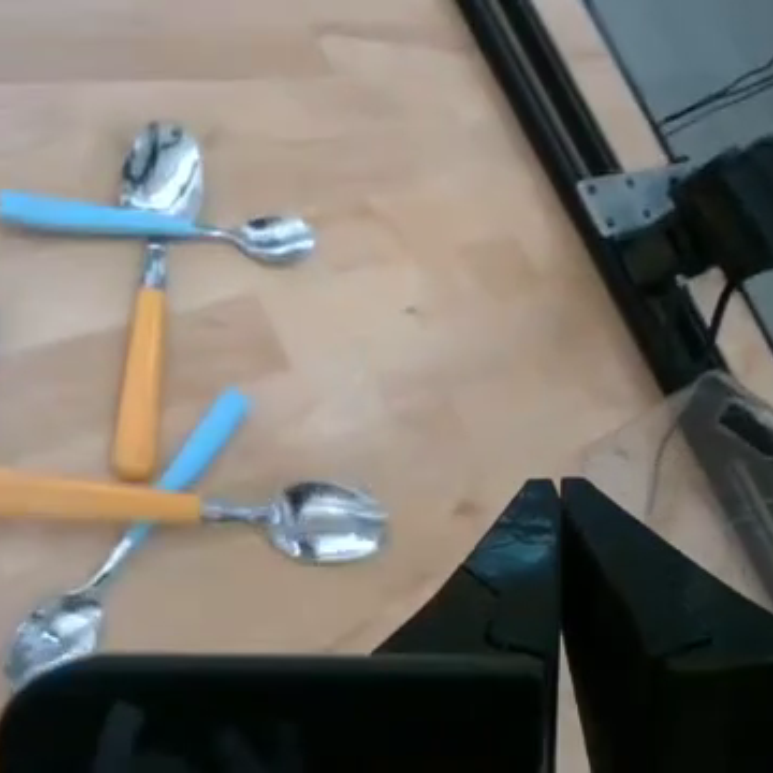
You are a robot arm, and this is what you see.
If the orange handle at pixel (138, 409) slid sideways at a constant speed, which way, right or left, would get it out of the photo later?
Right
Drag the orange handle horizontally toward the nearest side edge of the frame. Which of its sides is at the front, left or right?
Left
